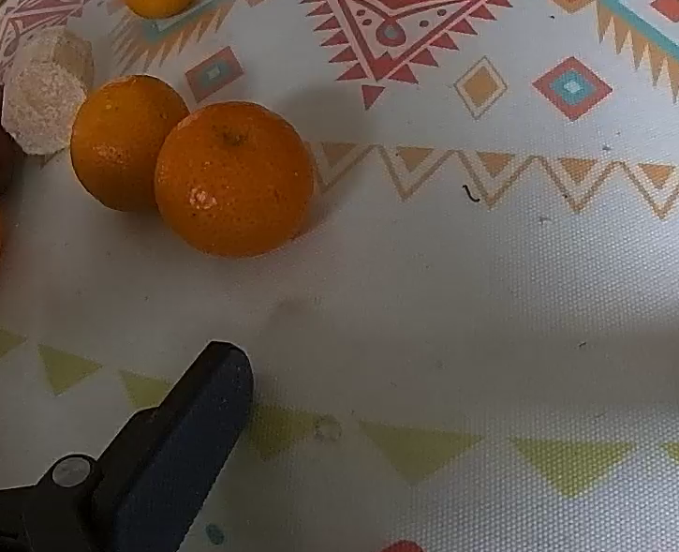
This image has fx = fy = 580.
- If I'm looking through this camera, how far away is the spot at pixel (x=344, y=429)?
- It's about 0.114 meters away.
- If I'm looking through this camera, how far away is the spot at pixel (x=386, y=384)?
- It's about 0.116 meters away.
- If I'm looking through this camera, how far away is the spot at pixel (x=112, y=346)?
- It's about 0.135 meters away.
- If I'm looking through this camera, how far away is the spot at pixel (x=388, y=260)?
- It's about 0.129 meters away.
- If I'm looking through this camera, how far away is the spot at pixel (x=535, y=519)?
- It's about 0.097 meters away.
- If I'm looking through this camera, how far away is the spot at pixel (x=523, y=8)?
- It's about 0.159 meters away.
